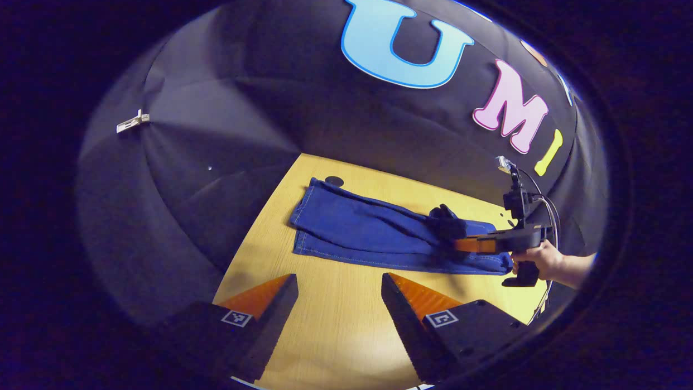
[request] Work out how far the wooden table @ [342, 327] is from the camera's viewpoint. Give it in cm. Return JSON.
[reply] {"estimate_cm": 20.3}
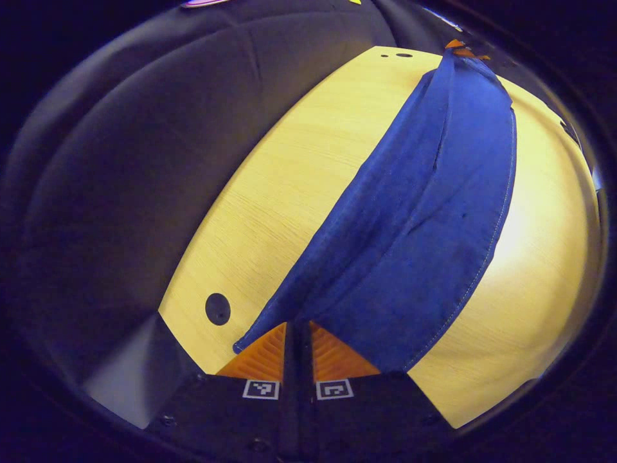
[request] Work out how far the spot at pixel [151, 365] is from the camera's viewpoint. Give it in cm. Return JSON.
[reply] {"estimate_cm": 22.8}
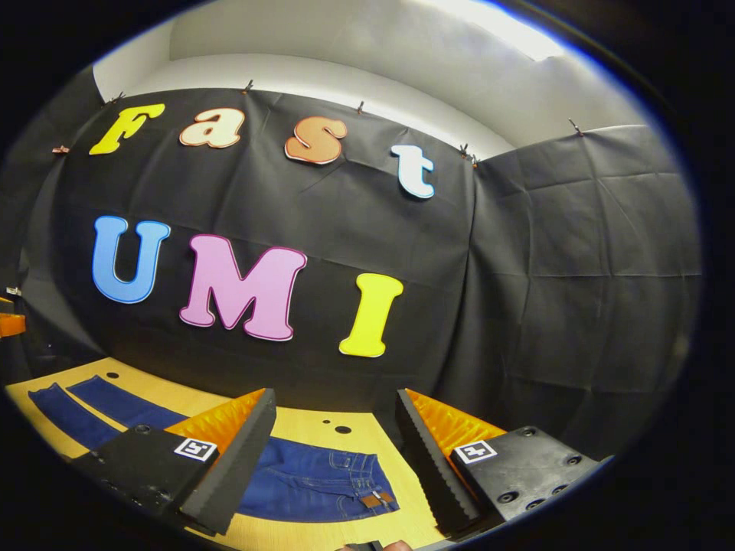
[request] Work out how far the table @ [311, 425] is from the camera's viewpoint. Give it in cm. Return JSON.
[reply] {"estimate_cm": 63.2}
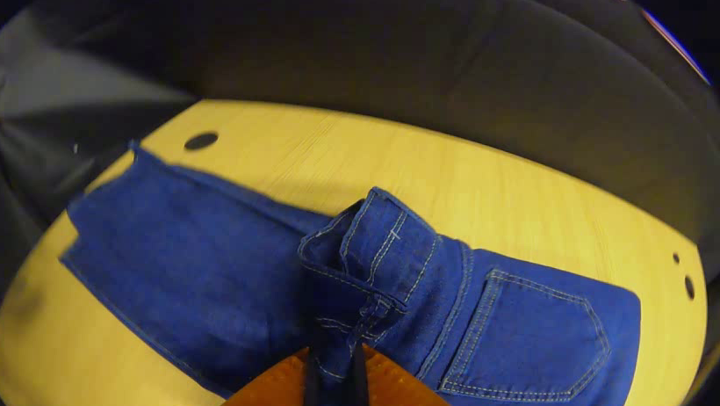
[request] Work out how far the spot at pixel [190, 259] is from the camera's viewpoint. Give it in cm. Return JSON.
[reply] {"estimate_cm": 21.4}
